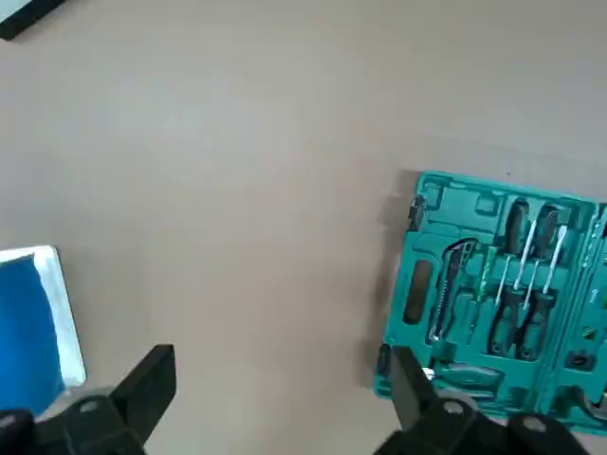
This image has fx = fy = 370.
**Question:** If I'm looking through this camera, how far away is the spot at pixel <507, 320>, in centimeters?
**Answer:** Its depth is about 55.0 cm.

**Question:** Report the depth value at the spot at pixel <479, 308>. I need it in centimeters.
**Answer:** About 55.2 cm.

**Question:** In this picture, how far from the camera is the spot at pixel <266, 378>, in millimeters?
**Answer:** Roughly 608 mm from the viewpoint.

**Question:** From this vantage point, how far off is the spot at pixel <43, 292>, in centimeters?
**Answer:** I'd say 57.3 cm.

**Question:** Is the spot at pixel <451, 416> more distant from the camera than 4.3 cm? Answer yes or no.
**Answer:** Yes.

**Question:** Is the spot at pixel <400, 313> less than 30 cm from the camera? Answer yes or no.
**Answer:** No.

